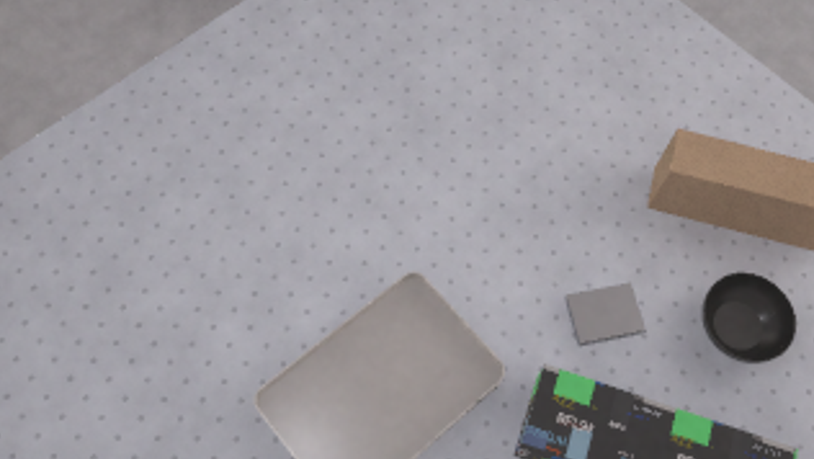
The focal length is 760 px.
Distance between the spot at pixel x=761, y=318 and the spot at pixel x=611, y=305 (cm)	16.7 centimeters
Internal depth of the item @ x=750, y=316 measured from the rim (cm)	3.2 centimeters
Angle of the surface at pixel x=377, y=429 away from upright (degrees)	90°
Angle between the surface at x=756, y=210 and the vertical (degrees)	0°
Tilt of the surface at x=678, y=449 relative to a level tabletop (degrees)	0°
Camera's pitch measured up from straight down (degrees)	25°
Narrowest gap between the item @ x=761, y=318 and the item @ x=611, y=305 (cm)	5.9 centimeters
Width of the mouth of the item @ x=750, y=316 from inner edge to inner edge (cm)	9.6 centimeters
